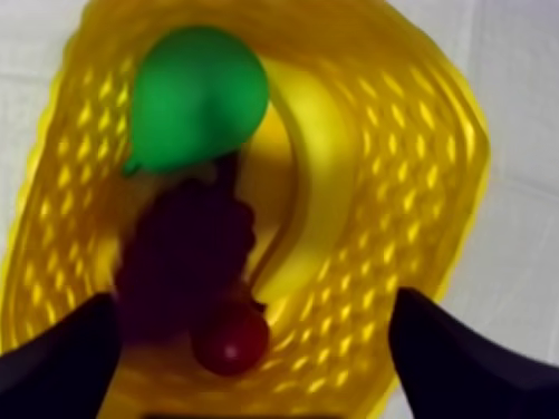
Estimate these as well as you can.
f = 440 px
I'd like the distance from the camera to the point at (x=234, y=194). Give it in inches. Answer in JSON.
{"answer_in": 9.1}
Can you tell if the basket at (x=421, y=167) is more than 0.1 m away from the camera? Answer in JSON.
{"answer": true}
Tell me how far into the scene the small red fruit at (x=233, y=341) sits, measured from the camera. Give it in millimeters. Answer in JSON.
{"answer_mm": 218}
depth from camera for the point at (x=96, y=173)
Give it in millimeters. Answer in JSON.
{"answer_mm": 173}
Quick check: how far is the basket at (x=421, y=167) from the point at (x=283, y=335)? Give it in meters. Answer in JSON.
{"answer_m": 0.116}
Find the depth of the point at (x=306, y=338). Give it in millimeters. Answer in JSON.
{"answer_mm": 226}
